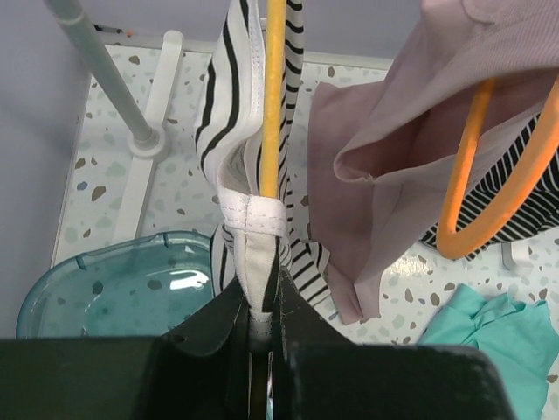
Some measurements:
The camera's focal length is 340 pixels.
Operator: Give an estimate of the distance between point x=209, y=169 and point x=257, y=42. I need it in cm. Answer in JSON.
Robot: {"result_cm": 4.5}
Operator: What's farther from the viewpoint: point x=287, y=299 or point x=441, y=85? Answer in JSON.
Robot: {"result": "point x=441, y=85"}
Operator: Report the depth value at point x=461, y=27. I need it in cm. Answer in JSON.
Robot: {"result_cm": 17.4}
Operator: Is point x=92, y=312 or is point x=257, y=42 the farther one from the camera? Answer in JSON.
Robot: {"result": "point x=92, y=312"}
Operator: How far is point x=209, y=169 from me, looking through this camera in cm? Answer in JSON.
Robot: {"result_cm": 12.1}
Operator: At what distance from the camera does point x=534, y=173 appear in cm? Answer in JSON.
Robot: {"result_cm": 11.4}
